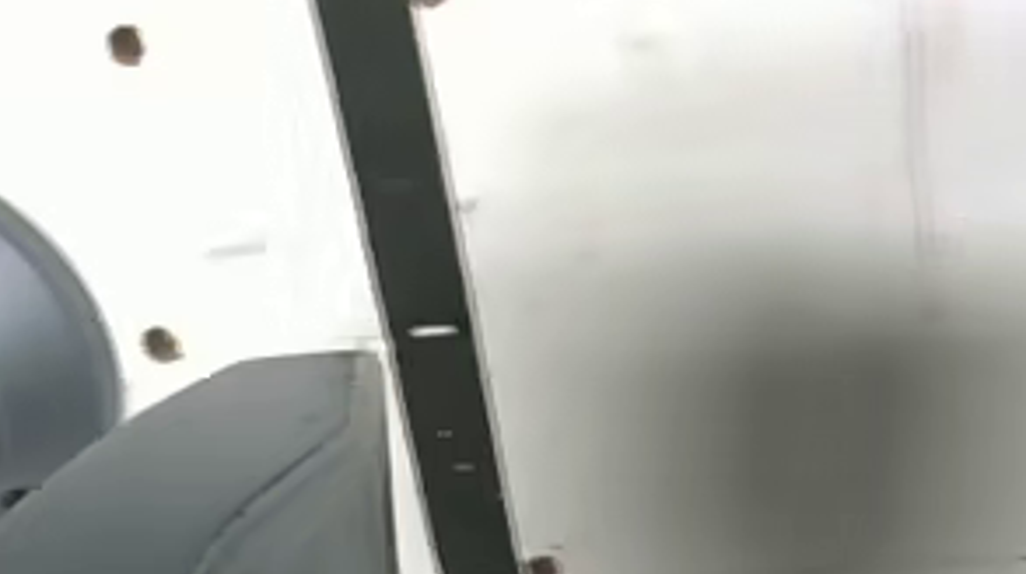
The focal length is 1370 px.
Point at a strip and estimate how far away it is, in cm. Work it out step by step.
Location: (414, 246)
Edge pixels: (373, 278), (462, 261)
Apparent size = √((462 - 373)² + (278 - 261)²) = 91 px
Actual size ≈ 2.0 cm
Depth = focal length · actual size / apparent size = 1370 · 2.0 / 91 = 30.1 cm
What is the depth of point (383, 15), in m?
0.270
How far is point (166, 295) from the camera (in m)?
0.308
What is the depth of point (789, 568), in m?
0.313
